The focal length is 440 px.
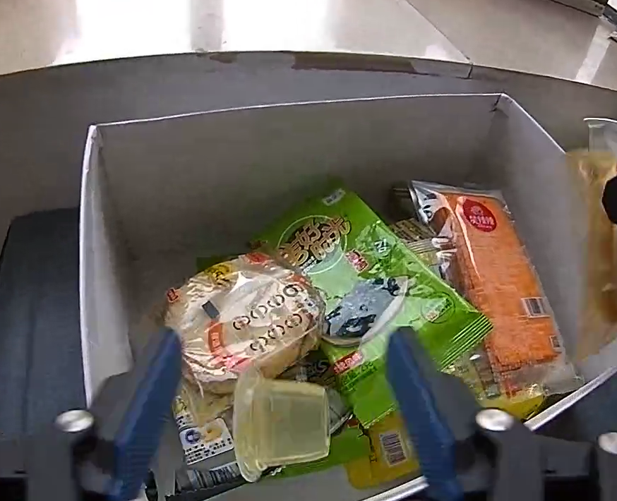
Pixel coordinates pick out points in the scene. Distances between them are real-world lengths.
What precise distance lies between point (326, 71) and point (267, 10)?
0.293 feet

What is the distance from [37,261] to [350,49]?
280 mm

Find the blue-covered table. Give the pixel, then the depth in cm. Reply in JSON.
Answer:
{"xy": [27, 341], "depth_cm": 24.4}

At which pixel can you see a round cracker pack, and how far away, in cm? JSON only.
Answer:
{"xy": [242, 313], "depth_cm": 20.6}

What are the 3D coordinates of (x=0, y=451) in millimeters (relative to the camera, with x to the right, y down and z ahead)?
(-59, 41, 63)

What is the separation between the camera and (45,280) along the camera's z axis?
0.275 metres

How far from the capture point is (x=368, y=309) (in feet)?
0.728

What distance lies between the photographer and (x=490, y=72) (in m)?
0.304

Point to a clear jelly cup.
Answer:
[284, 423]

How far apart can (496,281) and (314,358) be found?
0.384 ft

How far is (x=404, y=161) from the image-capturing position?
30.1 cm

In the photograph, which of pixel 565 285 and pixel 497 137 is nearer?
pixel 565 285

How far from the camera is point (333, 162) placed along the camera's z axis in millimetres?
280

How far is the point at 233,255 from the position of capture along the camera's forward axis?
0.300 metres

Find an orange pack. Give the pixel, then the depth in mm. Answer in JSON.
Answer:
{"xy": [503, 271], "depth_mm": 246}

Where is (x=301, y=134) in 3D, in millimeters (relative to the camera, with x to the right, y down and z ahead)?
(-4, -70, 257)

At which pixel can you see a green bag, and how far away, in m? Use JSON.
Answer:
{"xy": [366, 278], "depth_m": 0.233}

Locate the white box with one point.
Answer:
(104, 228)

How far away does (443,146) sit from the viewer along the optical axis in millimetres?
302

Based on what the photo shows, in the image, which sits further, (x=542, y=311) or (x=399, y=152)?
(x=399, y=152)

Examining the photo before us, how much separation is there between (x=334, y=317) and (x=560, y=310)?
0.173m

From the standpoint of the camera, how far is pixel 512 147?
294 millimetres

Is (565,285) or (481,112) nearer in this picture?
(565,285)
